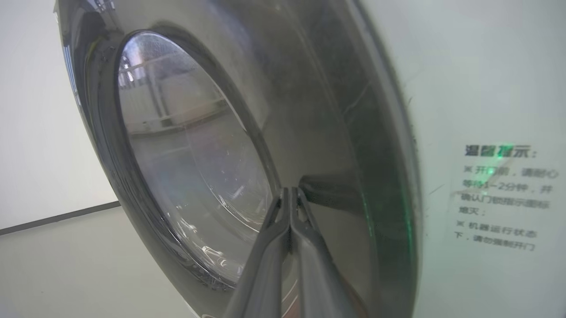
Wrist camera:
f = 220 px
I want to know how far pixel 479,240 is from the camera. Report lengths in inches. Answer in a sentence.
The distance between the lens and pixel 479,240 is 3.1 inches.
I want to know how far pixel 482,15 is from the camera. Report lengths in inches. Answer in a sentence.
The distance between the lens and pixel 482,15 is 2.3 inches.
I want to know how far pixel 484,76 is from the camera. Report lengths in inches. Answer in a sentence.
The distance between the lens and pixel 484,76 is 2.5 inches.
